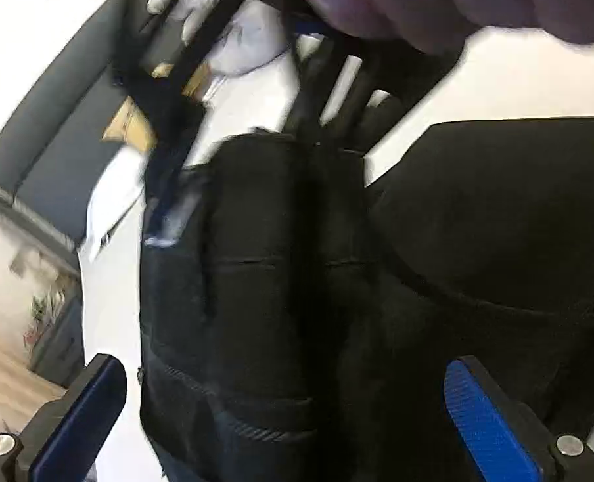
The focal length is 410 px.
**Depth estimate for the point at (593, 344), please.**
12.2 centimetres

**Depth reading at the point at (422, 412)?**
15.9 centimetres

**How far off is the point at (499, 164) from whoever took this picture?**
20.9 centimetres

